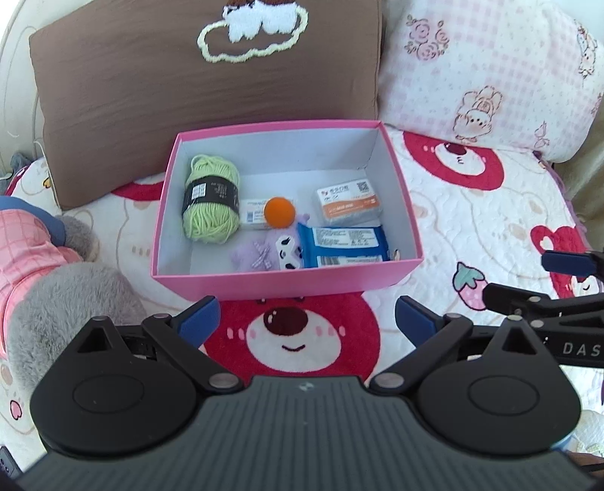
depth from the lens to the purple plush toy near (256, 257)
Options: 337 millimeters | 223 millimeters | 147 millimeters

337 millimeters

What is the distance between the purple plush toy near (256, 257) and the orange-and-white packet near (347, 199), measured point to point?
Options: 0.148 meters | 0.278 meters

0.148 meters

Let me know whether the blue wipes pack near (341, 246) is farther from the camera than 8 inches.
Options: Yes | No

Yes

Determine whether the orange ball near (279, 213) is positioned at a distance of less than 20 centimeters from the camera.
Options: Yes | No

No

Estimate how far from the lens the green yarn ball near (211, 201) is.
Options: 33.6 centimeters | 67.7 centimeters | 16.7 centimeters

33.6 centimeters

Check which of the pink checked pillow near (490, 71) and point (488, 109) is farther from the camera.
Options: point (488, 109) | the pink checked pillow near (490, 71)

point (488, 109)

